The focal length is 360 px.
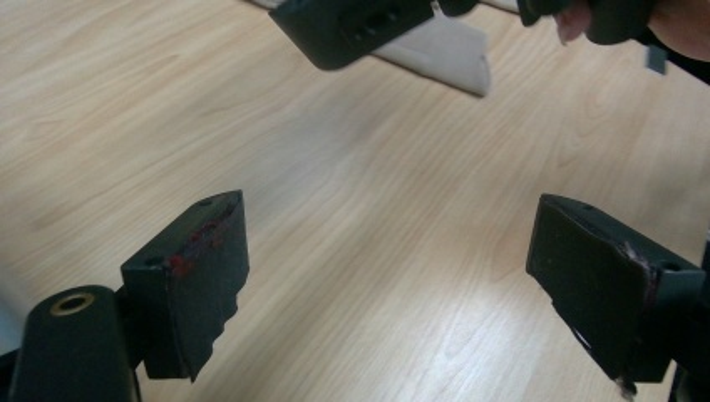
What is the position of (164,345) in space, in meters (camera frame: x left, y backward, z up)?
(0.035, -0.067, -0.027)

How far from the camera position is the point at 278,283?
0.689 ft

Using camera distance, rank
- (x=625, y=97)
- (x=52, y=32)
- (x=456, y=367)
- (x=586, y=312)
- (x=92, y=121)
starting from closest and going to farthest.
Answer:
(x=586, y=312) → (x=456, y=367) → (x=92, y=121) → (x=52, y=32) → (x=625, y=97)

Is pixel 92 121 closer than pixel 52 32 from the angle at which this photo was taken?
Yes

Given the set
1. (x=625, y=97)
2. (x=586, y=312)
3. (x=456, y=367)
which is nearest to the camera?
(x=586, y=312)

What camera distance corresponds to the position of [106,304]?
2.39 inches

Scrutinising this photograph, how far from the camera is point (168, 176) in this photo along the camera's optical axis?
0.228m

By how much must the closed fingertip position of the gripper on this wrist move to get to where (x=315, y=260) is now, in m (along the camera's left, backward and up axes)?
(0.034, -0.109, -0.030)

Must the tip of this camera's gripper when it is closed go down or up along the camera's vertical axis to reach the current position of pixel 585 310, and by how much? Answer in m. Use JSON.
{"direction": "down", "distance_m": 0.017}

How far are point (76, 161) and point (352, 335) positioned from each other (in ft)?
0.651

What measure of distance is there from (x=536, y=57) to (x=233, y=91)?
292 millimetres

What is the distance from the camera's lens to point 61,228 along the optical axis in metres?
0.202

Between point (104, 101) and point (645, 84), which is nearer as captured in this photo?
point (104, 101)

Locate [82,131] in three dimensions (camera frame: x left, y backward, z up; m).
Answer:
(0.174, -0.232, 0.044)

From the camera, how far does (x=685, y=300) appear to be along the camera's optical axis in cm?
6.3

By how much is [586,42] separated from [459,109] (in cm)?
20.2

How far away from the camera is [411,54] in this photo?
12.69 inches

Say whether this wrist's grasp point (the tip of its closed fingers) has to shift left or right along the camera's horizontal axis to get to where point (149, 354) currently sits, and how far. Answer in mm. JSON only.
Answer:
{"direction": "left", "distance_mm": 49}

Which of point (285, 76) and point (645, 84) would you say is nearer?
point (285, 76)

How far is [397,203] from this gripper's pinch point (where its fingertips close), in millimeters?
140

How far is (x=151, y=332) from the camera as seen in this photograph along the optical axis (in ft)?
0.216

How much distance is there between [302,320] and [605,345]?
0.158 meters

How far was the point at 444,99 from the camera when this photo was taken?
0.307 meters

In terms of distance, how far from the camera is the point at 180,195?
0.735 feet

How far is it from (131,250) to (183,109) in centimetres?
10.5

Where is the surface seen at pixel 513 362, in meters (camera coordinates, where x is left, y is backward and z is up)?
(-0.095, -0.214, -0.097)

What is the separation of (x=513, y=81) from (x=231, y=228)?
32.7cm
